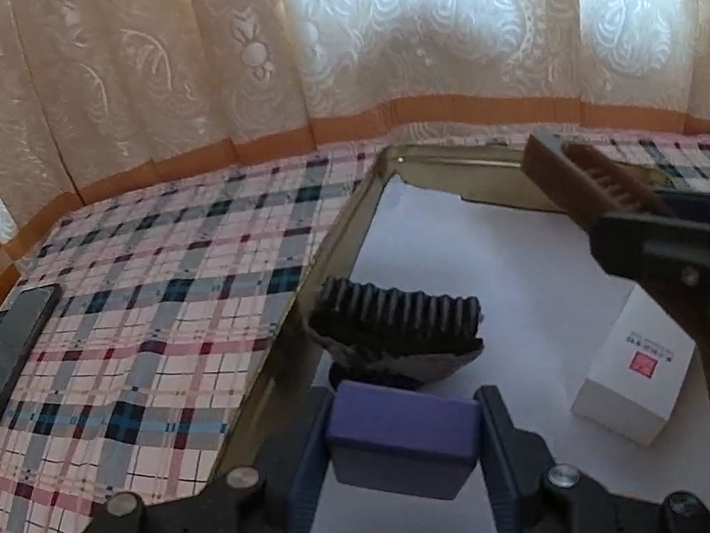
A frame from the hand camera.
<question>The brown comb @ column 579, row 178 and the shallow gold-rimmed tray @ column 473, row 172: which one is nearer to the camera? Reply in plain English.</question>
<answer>In the comparison between the brown comb @ column 579, row 178 and the shallow gold-rimmed tray @ column 473, row 172, the closer to the camera is the brown comb.</answer>
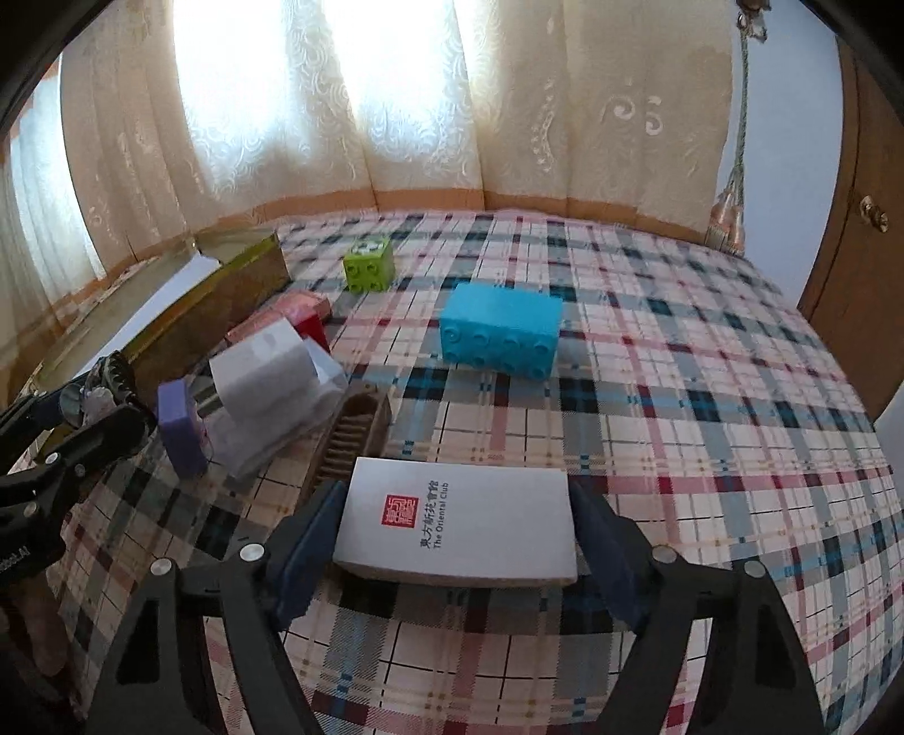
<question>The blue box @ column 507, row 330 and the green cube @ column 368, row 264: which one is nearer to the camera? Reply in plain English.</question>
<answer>In the comparison between the blue box @ column 507, row 330 and the green cube @ column 368, row 264, the closer to the camera is the blue box.</answer>
